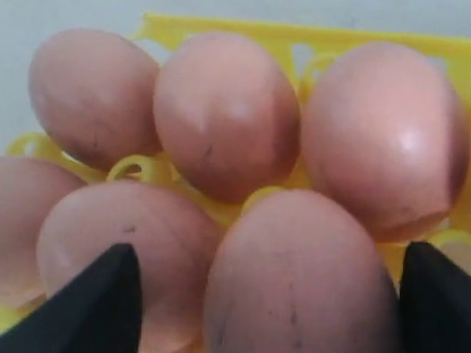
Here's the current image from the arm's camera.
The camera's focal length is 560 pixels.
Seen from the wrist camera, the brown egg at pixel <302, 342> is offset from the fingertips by 6 mm right.
